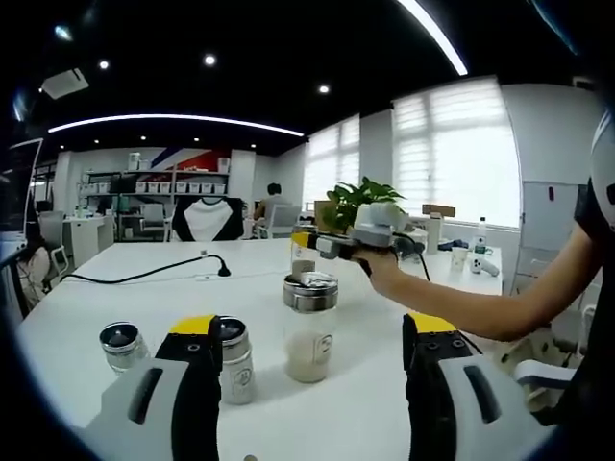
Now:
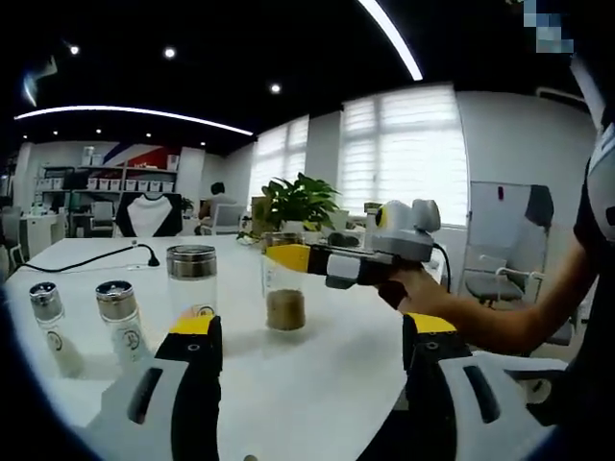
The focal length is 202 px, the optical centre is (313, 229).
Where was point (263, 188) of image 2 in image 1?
[328, 192]
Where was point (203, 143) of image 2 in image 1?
[253, 145]
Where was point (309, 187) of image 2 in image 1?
[375, 191]
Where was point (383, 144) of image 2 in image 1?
[436, 142]
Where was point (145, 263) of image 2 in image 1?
[215, 273]
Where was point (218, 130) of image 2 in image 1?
[268, 132]
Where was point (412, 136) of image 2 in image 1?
[464, 134]
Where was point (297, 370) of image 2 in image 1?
[399, 383]
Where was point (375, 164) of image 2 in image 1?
[429, 163]
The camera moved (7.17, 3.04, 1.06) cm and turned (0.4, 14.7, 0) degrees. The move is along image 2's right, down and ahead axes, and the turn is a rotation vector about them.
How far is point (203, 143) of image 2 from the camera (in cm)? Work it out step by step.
In image 1: (253, 145)
Lens distortion: too large to triangulate
Estimated depth ≈ 443.8 cm
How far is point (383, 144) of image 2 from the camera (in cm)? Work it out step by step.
In image 1: (436, 142)
Lens distortion: too large to triangulate
Estimated depth ≈ 229.6 cm
